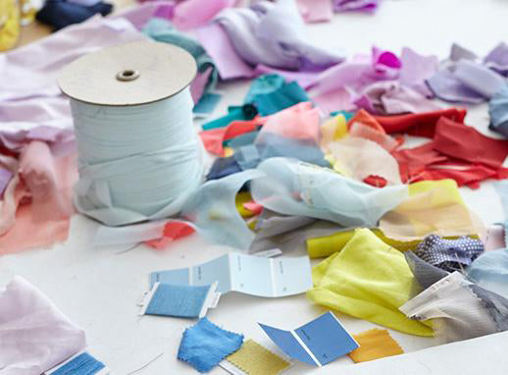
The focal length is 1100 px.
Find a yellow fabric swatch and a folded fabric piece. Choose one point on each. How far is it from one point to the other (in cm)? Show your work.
Yellow fabric swatch: at (368, 283), depth ≈ 61.3 cm
Folded fabric piece: at (322, 192), depth ≈ 66.7 cm
Gap across the image ≈ 5.5 cm
Depth gap = 66.7 - 61.3 = 5.4 cm
Distance = sqrt(gap across the image^2 + depth gap^2) = sqrt(5.5^2 + 5.4^2) = 7.7 cm
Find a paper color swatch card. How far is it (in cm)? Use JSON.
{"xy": [244, 274], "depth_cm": 63.7}
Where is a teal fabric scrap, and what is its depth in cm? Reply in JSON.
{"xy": [183, 42], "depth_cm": 82.2}
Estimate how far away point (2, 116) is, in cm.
76.8
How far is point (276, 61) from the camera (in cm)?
85.0
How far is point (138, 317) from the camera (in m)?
0.62
